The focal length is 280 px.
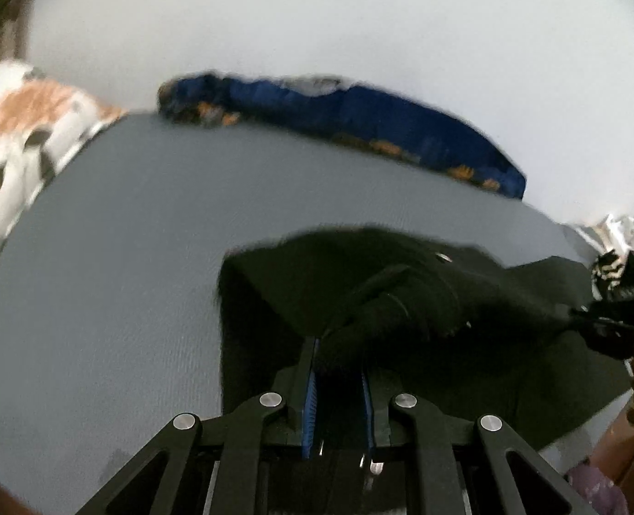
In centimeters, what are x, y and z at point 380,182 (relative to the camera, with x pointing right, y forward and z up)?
(9.7, 41.8, 11.7)

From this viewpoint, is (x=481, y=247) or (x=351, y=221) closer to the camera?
(x=351, y=221)

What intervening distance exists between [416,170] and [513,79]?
1.227ft

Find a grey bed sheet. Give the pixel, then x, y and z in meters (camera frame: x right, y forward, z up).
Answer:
(129, 260), at (-0.168, 0.212, 0.000)

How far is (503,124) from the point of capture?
1.737 feet

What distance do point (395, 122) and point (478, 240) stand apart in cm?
25.1

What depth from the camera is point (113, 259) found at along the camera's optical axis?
0.678 feet

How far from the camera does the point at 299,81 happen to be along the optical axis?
429mm

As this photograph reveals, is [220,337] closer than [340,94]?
Yes

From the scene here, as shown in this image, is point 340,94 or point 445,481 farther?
point 340,94

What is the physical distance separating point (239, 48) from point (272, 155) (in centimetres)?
27.6

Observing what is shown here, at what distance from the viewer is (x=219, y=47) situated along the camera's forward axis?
416 millimetres

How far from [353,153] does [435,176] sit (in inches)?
6.98

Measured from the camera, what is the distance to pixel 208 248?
24.5 cm

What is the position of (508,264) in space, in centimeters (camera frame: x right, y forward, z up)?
(30.0, 37.1, -0.7)

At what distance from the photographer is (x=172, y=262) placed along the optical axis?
0.224 m

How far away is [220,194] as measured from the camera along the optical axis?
302 mm

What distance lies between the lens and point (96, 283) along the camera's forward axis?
18.5cm
